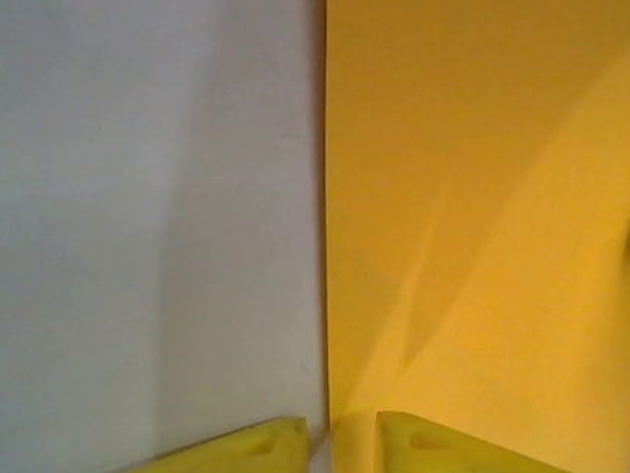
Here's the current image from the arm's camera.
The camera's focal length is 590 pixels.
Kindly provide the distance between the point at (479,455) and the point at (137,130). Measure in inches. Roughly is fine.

2

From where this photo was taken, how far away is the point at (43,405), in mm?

70

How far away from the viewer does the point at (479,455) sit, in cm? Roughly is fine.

7

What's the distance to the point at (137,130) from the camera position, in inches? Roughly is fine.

3

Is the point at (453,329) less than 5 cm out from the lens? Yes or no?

no

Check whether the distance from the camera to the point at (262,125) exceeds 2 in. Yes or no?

yes

